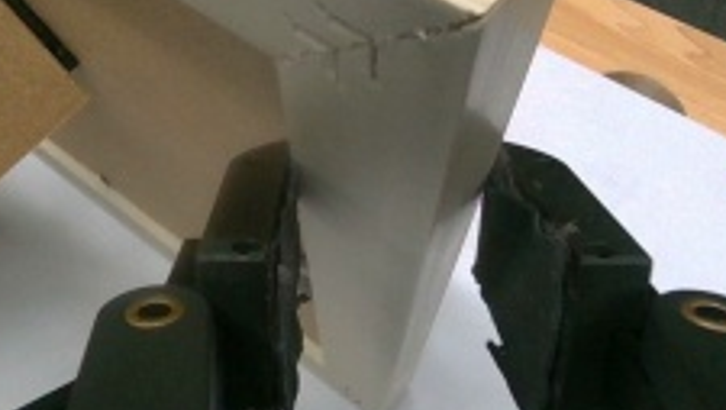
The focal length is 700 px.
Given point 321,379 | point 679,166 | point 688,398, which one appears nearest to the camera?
point 688,398

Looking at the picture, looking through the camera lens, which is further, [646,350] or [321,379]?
[321,379]

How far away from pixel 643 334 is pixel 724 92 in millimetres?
361

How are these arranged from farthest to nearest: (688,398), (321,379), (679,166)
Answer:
(679,166)
(321,379)
(688,398)

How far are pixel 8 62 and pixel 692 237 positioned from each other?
26.3cm

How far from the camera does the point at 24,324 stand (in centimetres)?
23.3

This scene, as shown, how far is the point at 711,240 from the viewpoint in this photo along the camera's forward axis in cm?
29.7

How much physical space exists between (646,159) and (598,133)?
23 millimetres

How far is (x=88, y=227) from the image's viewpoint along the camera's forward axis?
258 mm

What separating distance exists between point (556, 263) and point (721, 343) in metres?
0.018

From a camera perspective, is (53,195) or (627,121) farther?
(627,121)

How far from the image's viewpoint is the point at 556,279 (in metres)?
0.079

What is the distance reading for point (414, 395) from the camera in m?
0.239

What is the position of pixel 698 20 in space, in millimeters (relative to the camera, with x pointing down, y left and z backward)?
(-379, -686, -1457)

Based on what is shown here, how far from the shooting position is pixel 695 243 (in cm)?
29.4

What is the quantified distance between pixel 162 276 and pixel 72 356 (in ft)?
0.133

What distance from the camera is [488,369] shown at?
0.248 metres

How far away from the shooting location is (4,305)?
23.6 centimetres

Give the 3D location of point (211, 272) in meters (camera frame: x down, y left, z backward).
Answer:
(0.007, 0.016, -0.071)

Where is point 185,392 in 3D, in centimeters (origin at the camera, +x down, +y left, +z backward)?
(1.5, 1.5, -5.8)

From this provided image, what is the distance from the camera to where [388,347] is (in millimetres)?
164

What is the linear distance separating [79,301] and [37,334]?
0.67 inches

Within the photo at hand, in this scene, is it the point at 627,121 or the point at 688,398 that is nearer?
the point at 688,398
